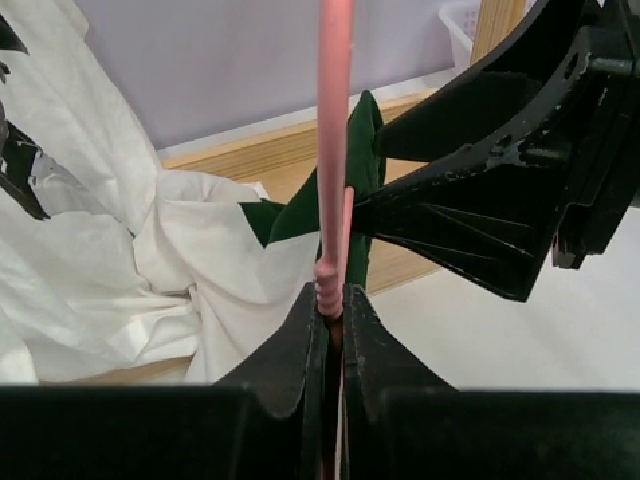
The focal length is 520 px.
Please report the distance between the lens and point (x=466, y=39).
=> The depth is 26.5 in.
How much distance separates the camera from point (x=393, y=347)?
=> Depth: 3.8 in.
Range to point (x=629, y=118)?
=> That's 5.6 in.
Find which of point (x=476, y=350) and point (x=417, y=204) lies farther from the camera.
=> I'd go with point (x=476, y=350).
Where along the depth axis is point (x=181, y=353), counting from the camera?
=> I'd say 17.7 in.
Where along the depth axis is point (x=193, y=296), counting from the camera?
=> That's 17.8 in.
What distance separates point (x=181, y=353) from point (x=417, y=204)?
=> They're about 12.4 in apart.
